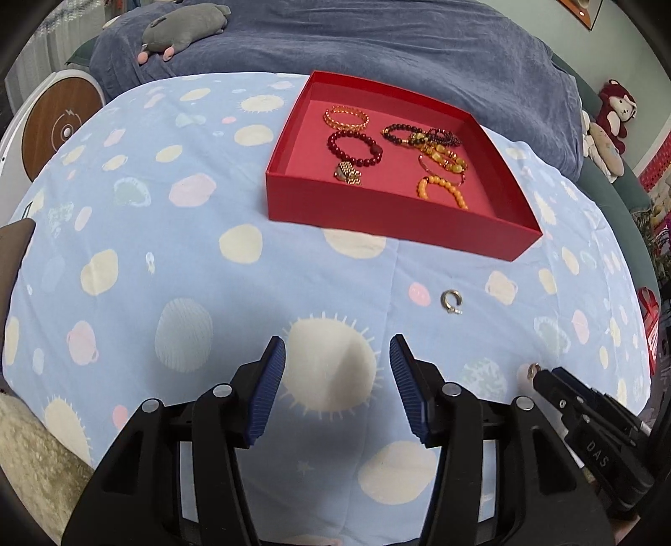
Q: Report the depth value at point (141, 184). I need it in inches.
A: 7.6 inches
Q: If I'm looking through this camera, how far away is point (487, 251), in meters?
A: 0.209 meters
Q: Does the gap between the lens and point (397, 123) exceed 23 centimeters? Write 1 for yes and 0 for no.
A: 1
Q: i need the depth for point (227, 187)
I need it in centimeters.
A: 20.5 centimeters
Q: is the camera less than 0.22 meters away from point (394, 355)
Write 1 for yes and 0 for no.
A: 1
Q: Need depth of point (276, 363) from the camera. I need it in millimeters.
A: 104 millimeters
